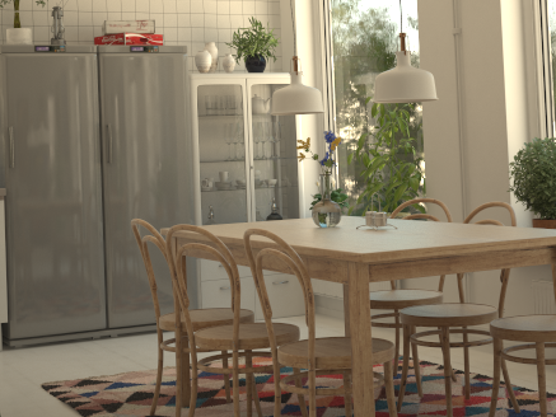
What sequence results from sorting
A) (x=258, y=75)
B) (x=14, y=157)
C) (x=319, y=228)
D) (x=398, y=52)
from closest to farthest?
(x=398, y=52) → (x=319, y=228) → (x=14, y=157) → (x=258, y=75)

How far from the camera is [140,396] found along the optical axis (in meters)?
5.11

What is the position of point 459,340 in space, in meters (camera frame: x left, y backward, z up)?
(-0.97, -6.04, -0.69)

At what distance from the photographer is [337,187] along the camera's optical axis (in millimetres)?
7582

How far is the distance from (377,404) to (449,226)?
92 cm

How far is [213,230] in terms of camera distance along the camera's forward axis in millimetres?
4633

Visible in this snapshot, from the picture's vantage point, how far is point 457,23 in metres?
5.83

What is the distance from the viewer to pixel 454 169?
5982 millimetres

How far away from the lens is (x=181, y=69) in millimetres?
6987

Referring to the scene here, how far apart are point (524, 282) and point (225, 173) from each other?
2359mm

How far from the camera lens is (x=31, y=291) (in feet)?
21.8

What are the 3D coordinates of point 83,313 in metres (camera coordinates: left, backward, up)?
(1.14, -6.77, -0.61)

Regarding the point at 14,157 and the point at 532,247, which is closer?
the point at 532,247

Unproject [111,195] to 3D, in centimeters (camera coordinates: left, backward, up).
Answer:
(100, -682, 8)

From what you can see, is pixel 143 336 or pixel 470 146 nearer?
pixel 470 146

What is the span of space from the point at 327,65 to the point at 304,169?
73 centimetres

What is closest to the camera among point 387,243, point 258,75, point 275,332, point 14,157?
point 387,243

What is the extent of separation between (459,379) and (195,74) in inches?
113

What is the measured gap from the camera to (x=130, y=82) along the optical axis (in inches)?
270

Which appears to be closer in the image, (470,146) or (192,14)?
(470,146)

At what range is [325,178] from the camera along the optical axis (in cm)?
451

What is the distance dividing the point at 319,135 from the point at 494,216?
7.31ft

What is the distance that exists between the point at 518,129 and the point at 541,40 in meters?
0.46
